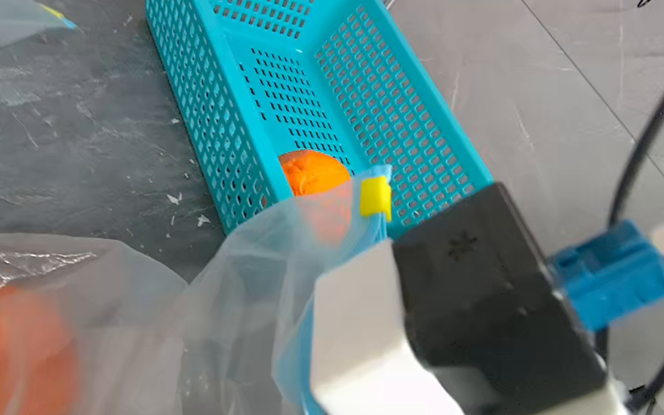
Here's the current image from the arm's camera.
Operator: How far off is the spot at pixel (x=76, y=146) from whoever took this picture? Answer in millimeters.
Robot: 305 millimeters
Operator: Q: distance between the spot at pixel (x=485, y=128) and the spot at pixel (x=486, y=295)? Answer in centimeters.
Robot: 73.3 centimeters
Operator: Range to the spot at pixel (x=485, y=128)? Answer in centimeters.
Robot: 74.9 centimeters
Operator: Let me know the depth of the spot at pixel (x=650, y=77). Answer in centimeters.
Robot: 59.7 centimeters
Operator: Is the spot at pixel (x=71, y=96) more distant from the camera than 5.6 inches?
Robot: Yep
